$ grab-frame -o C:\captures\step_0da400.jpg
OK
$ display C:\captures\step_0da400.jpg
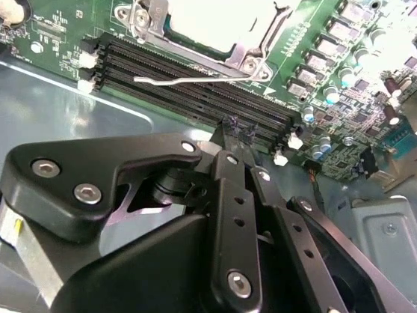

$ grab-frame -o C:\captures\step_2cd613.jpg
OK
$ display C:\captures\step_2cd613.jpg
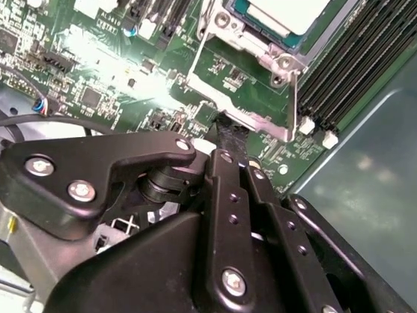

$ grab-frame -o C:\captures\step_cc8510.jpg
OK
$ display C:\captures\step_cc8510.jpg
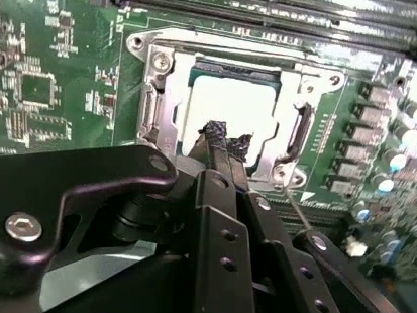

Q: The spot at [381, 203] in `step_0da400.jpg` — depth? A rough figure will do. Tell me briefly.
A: Its depth is about 0.20 metres.
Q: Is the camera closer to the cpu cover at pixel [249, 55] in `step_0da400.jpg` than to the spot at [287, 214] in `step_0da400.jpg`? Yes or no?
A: no
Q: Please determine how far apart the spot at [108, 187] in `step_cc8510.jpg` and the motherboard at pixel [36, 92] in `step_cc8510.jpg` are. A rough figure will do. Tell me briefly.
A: It's about 0.12 metres.
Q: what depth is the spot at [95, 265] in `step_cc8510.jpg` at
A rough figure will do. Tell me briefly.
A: I'd estimate 0.22 metres.
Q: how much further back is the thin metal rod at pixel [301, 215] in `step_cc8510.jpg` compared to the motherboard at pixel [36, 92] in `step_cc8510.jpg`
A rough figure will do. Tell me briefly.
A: Looks like 0.04 metres.
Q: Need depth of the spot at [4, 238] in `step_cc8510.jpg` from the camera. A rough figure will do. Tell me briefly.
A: Its depth is about 0.06 metres.
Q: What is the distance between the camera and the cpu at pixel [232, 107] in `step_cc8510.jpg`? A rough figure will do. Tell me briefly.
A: 0.19 metres or so.
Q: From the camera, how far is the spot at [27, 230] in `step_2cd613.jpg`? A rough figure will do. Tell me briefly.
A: Estimated at 0.07 metres.
